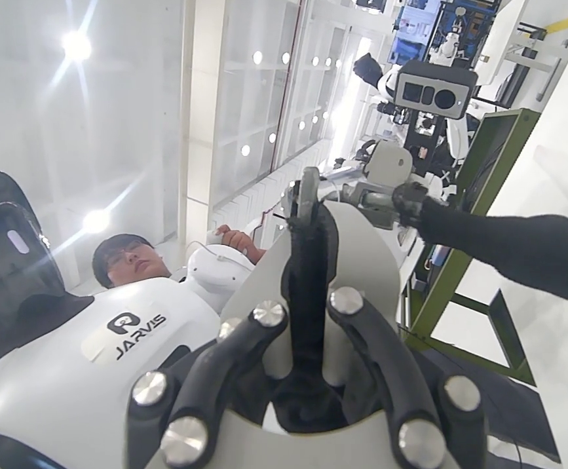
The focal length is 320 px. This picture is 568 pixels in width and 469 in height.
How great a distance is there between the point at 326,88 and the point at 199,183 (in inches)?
129.31

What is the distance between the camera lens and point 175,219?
16.120ft

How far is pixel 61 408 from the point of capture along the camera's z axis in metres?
0.321

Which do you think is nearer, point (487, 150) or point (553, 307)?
point (553, 307)

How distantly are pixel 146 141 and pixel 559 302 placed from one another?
14.672ft

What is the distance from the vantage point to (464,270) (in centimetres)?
76.9

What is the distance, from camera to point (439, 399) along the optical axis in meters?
0.066

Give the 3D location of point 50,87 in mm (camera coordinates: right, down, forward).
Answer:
(-2255, -1417, 3040)

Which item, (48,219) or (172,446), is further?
(48,219)

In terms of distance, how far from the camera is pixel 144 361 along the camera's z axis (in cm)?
36.5

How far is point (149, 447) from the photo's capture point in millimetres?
65

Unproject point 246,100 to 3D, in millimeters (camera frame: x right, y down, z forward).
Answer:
(-615, -2243, 5257)

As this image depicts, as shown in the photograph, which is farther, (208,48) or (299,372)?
(208,48)

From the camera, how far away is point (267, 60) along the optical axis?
5390 mm

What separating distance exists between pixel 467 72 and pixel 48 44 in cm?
390.3

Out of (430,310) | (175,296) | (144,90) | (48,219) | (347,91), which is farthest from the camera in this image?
(347,91)

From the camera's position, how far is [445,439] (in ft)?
0.197

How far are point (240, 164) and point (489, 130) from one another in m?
5.111

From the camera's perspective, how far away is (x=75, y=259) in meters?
3.743

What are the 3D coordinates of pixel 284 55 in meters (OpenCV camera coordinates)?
(0.017, -3.326, 5.736)

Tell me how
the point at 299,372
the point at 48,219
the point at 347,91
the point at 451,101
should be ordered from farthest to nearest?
the point at 347,91 → the point at 48,219 → the point at 451,101 → the point at 299,372

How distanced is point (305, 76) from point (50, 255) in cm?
646.7

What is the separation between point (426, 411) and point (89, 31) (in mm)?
4217
